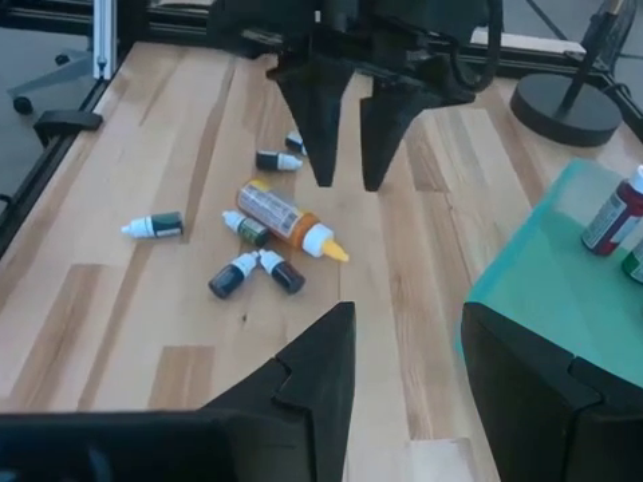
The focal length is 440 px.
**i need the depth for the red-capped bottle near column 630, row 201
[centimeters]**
about 40.0 centimeters

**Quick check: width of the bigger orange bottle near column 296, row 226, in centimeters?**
about 2.8 centimeters

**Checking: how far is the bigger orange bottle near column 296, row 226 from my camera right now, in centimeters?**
about 37.7 centimeters

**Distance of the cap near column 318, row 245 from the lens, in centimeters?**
about 37.6 centimeters

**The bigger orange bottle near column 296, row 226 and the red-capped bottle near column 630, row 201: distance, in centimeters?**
about 30.6 centimeters

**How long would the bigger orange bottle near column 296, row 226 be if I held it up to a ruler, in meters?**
about 0.119 meters

